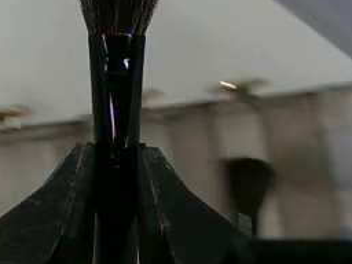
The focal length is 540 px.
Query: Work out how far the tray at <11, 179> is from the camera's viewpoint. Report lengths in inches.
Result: Roughly 12.9 in
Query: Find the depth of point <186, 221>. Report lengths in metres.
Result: Roughly 0.090 m
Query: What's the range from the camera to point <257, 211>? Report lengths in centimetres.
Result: Roughly 38.7 cm
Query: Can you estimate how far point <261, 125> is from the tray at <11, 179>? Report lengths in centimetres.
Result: Roughly 17.2 cm
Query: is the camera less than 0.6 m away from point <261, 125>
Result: Yes
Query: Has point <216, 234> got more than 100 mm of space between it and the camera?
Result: No
